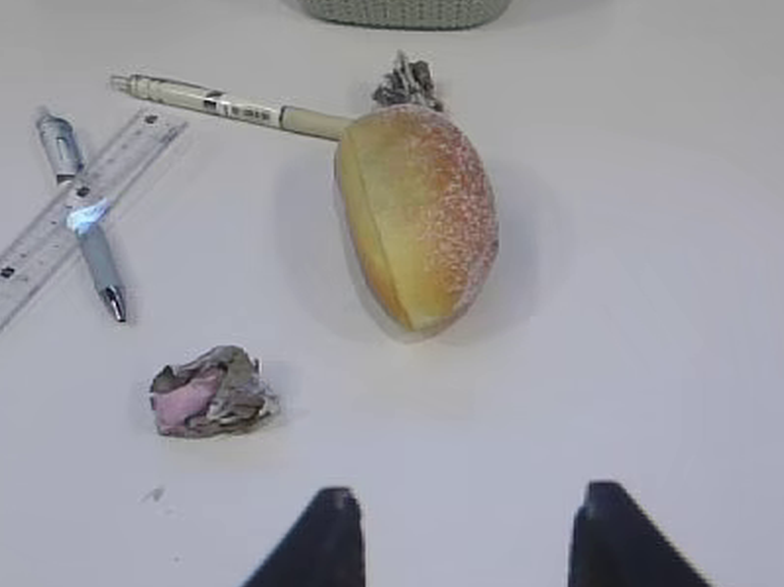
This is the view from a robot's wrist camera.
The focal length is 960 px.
Robot, how far are your fingertips from the bread near (413, 216)?
(A) 13.4 cm
(B) 25.9 cm
(C) 6.9 cm
(D) 3.6 cm
-> (B)
In this picture, the ruler near (46, 242) is left of the gripper or right?
(A) right
(B) left
-> (B)
How far should the end effector advance along its axis to be level with the ruler near (46, 242)?
(A) 15.7 cm
(B) 59.7 cm
(C) 8.1 cm
(D) 30.6 cm
-> (D)
